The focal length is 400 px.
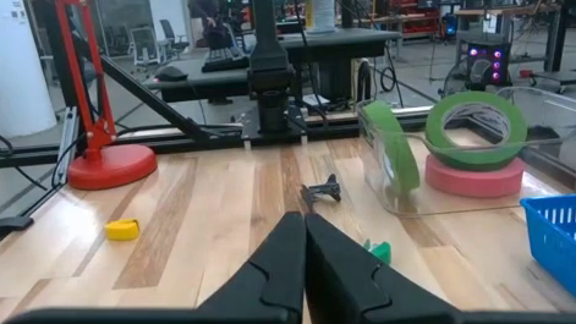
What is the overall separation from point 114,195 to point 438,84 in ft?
11.677

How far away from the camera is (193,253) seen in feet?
1.419

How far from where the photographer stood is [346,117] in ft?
2.742

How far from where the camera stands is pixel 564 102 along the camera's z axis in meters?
0.510

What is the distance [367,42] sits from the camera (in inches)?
45.49

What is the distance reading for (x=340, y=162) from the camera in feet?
2.154

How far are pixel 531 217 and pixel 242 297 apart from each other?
379 millimetres

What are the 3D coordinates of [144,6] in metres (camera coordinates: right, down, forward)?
(-1.545, -1.672, 4.192)

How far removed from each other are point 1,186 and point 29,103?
87.6 cm

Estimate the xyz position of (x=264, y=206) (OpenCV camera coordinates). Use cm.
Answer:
(-3.2, 5.8, 52.9)

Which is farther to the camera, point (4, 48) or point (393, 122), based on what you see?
point (4, 48)

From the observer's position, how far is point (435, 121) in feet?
1.812

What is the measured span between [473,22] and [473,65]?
0.730m

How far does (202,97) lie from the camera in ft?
3.841

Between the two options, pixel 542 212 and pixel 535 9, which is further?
pixel 535 9

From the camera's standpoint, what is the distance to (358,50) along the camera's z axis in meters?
1.168

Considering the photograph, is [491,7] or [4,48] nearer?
[4,48]

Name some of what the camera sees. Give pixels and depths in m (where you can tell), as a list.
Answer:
- clear box [559,122]
- red-pink roll [475,175]: 0.504 m
